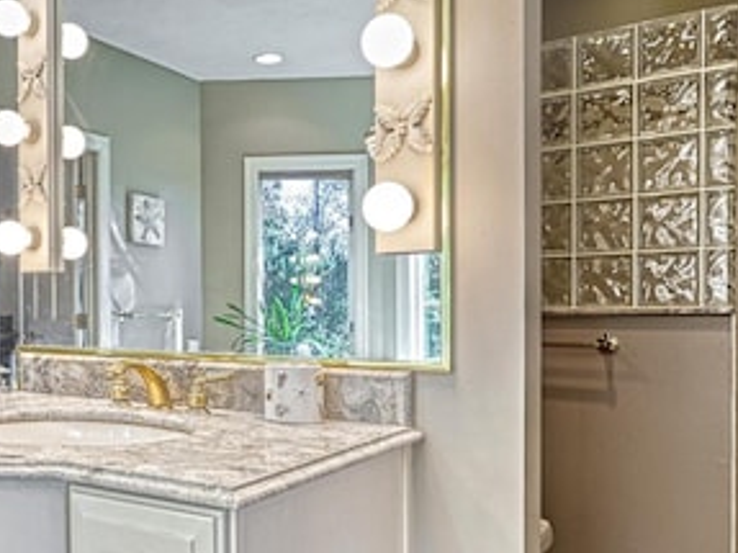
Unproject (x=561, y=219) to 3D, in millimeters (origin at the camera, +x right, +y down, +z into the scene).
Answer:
(679, -200, 3157)

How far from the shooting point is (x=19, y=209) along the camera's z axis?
189cm

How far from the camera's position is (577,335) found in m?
3.15

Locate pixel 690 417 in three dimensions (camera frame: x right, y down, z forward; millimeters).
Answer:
(1051, 486, 2943)

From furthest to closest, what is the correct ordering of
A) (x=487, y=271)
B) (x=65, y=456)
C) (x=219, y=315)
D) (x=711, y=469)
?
1. (x=711, y=469)
2. (x=219, y=315)
3. (x=487, y=271)
4. (x=65, y=456)

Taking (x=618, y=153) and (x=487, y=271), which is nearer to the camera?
(x=487, y=271)

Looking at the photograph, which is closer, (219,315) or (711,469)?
(219,315)

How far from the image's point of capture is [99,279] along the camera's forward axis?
182cm

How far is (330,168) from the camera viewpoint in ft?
5.24

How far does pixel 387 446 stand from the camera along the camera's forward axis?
1322 mm

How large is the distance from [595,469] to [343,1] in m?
2.13

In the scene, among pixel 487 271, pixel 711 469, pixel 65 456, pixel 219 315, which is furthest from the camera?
pixel 711 469

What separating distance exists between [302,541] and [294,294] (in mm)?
639

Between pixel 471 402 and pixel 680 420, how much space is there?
5.85 ft

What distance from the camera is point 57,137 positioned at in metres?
1.85

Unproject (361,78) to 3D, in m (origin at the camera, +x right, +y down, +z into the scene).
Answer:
(-0.02, -0.37, 1.55)

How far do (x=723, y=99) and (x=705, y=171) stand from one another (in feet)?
0.75

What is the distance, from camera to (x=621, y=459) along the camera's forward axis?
3046 mm

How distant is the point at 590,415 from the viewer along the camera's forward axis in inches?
122

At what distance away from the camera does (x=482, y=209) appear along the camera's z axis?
142 cm

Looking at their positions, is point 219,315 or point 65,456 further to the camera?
point 219,315

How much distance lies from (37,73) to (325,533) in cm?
135

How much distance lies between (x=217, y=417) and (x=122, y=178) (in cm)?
66
